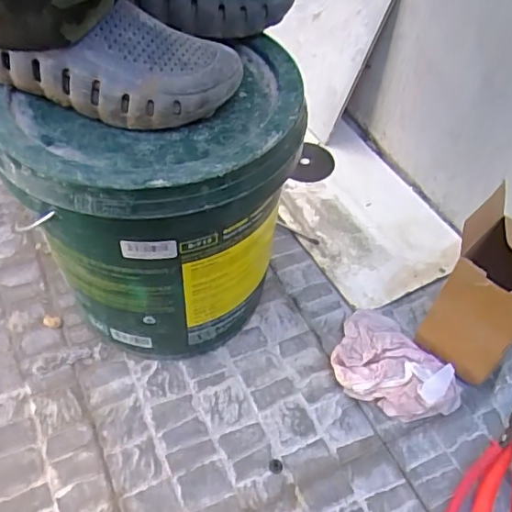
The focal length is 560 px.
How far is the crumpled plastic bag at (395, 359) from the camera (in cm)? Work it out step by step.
Edges: (338, 342), (460, 405)
Physical span ≈ 17.2 cm
Apparent span = √((460 - 338)² + (405 - 342)²) = 137 px
Depth = focal length · physical span / apparent span = 560 · 17.2 / 137 = 70.3 cm
